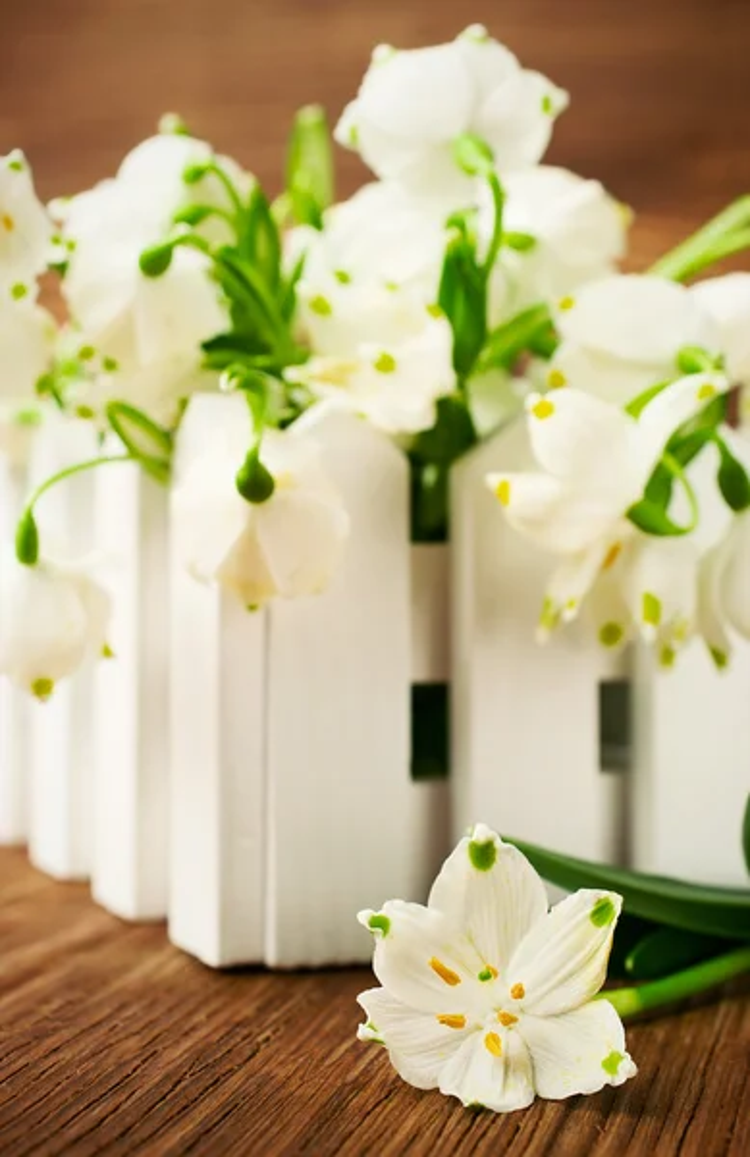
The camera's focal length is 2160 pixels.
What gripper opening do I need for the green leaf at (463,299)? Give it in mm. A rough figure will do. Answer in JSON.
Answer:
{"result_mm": 8}
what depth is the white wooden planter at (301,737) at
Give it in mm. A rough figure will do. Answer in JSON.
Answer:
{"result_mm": 366}
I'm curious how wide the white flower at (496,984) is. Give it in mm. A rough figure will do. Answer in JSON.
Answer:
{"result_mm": 38}
